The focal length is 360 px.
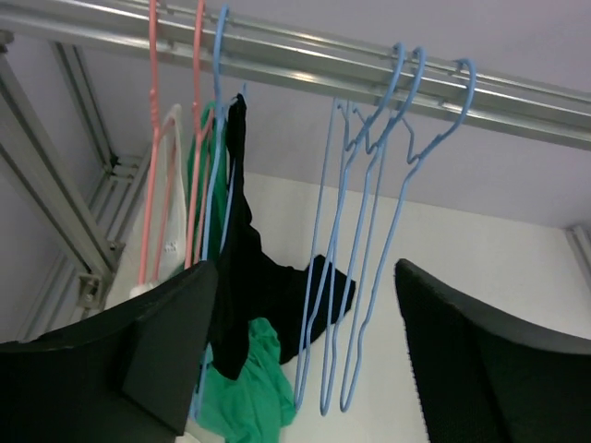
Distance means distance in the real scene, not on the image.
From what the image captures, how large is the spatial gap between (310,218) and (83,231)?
440mm

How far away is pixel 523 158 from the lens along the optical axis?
0.719 metres

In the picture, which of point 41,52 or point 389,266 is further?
point 389,266

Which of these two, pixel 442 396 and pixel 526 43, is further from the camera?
pixel 526 43

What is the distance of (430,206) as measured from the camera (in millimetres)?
866

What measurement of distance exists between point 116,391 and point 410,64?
24.7cm

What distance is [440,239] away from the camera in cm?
81.6

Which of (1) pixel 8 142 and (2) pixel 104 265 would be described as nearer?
(1) pixel 8 142

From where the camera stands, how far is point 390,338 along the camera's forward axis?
0.667 meters

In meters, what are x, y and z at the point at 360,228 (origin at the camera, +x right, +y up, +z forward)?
(0.129, -0.014, 0.776)

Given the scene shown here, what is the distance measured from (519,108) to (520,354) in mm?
252

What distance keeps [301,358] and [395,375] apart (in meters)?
0.170

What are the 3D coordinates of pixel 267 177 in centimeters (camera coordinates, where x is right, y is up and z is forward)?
(-7.5, 10.1, 81.9)

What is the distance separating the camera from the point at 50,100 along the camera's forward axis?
0.558m

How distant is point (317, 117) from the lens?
676 millimetres

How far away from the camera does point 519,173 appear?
754mm

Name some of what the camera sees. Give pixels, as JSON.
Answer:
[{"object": "blue hanger", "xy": [219, 131]}]

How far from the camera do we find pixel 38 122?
336mm
